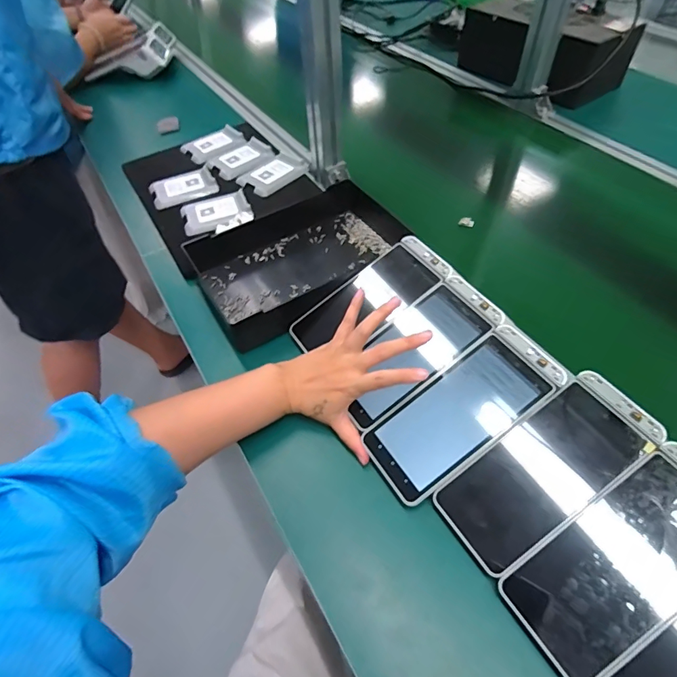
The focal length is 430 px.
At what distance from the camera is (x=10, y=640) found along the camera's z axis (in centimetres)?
22.9

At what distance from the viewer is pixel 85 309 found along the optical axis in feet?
2.932

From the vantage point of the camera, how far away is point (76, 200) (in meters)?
0.756

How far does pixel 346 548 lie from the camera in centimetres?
37.3

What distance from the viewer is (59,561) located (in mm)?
272

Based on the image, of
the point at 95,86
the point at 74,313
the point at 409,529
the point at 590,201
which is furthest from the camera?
the point at 590,201

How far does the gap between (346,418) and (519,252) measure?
44.75 inches

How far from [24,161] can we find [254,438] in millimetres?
605

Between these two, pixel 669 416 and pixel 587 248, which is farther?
pixel 587 248

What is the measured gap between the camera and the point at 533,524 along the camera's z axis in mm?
350

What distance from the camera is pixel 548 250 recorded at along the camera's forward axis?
1.314m

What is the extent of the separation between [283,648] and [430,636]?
27.7cm

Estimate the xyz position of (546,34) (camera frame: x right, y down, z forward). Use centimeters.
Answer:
(35.7, -52.2, 74.5)

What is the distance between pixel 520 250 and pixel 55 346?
4.172ft

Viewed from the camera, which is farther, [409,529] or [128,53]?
[128,53]

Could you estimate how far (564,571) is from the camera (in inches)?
12.96

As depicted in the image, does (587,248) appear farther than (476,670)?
Yes

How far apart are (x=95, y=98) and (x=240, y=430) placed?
104.6 centimetres

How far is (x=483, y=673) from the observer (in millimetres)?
315

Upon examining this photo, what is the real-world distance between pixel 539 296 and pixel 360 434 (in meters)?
1.129

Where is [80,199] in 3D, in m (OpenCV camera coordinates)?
(-0.454, -0.245, 0.763)

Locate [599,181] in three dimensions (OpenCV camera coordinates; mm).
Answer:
(706, -424, 1173)

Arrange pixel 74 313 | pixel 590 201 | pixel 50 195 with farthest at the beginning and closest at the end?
pixel 590 201 > pixel 74 313 > pixel 50 195
